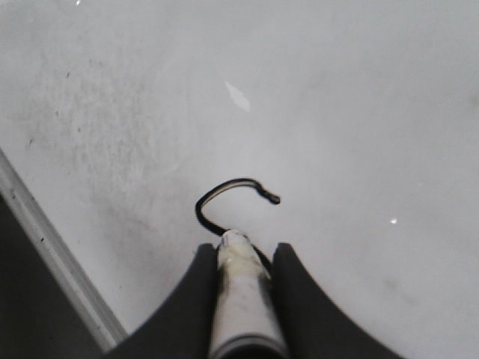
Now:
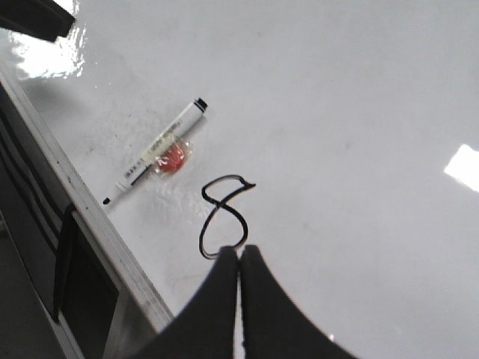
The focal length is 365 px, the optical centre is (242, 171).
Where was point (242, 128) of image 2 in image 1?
[249, 82]
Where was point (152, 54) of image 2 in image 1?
out of view
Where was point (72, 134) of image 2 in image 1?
[3, 117]
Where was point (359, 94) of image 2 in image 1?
out of view
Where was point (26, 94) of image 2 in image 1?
out of view
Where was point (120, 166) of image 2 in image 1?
[71, 167]
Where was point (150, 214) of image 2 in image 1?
[126, 249]
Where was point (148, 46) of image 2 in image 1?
out of view
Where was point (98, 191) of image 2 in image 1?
[53, 211]
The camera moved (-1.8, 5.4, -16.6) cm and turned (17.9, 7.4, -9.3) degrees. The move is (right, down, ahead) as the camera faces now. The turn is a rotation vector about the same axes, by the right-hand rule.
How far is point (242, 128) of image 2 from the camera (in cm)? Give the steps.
Same point in image 1: (249, 82)
Lens distortion: small
Corrected for the turn = (249, 82) rotated by (-17.9, -7.4, 9.3) degrees = (207, 196)
Parallax in y = 196 - 128 = 68 px
Pixels from centre = 196 - 171 = 25 px
Depth = (focal length * move down - pixels from centre * move ahead) / parallax = (365 * 5.4 - 25 * (-16.6)) / 68 = (1971 - (-415)) / 68 = 2386 / 68 = 35.1 cm
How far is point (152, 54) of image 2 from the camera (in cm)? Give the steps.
Same point in image 1: out of view, so can't triangulate
Depth by eye ~ 43.5 cm
